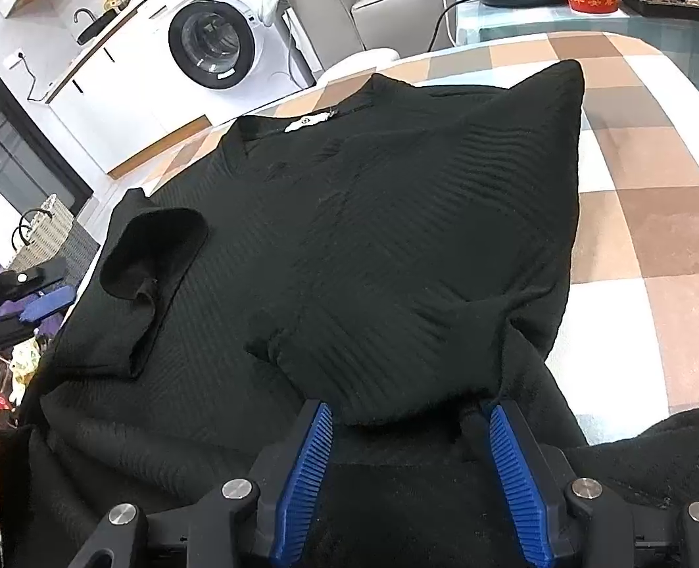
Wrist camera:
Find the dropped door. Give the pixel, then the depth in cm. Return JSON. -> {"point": null, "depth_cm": null}
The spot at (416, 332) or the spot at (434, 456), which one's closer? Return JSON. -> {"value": "spot at (434, 456)"}
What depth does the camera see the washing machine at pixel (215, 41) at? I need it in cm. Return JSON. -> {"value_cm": 187.9}
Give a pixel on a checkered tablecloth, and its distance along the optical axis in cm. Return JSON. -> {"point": [688, 254], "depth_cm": 15.9}
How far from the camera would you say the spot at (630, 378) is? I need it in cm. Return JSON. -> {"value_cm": 14.3}
